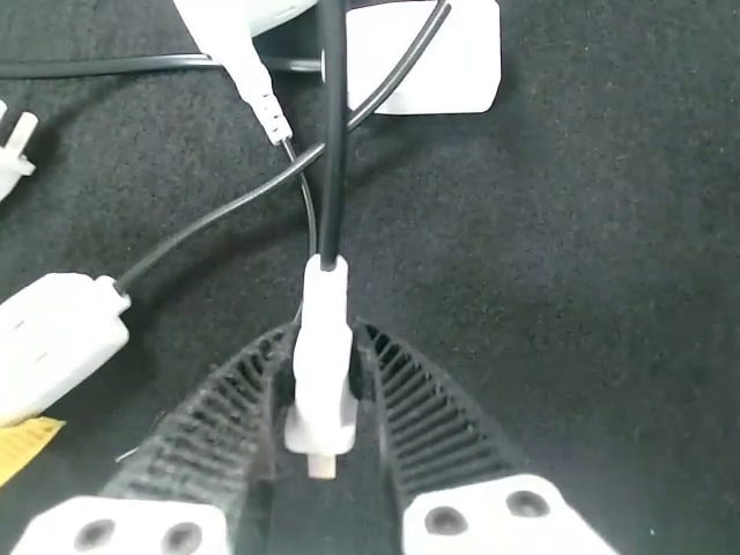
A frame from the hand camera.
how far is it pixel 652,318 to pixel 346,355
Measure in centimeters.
10.7

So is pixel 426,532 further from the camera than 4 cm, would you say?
Yes

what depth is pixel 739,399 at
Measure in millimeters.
164

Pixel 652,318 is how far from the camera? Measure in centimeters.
16.7

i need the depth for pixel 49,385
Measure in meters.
0.155

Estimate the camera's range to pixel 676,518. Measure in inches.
6.3

